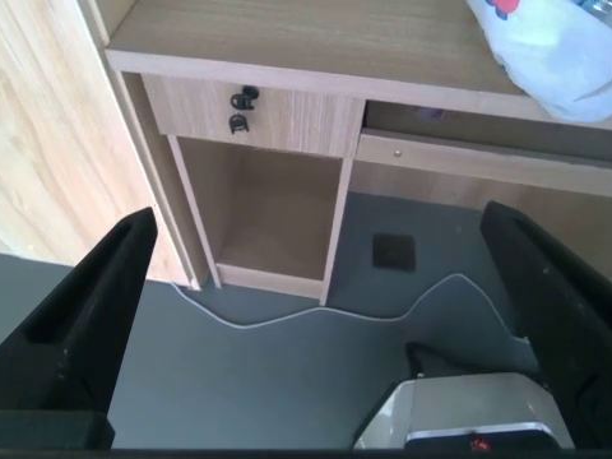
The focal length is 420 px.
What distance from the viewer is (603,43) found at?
1.388ft

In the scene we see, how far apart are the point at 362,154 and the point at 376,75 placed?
134 mm

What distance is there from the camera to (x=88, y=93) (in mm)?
542

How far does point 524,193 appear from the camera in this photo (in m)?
1.146

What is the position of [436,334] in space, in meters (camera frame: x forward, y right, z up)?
(1.041, 0.314, -0.257)

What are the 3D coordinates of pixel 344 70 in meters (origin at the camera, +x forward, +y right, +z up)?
(0.477, 0.042, 0.177)

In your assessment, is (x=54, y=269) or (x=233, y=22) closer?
(x=233, y=22)

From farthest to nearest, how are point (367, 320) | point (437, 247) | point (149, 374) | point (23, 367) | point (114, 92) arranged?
1. point (437, 247)
2. point (367, 320)
3. point (149, 374)
4. point (114, 92)
5. point (23, 367)

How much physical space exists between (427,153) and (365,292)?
0.583 metres

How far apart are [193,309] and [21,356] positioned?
1.011m

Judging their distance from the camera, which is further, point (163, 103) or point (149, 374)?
point (149, 374)

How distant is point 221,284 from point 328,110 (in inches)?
25.96

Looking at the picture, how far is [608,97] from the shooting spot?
43.7cm

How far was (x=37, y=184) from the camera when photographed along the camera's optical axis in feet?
2.377

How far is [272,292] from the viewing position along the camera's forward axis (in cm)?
107.8

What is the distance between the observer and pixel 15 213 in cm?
82.1

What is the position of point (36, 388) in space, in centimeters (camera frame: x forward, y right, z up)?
(6.9, -4.7, -2.8)

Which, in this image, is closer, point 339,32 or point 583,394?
point 583,394

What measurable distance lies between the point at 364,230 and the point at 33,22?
35.48 inches

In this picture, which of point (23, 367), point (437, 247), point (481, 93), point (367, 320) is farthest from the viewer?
point (437, 247)

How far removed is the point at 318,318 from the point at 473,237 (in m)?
0.504

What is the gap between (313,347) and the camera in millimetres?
1006

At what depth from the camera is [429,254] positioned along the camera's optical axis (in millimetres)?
1161
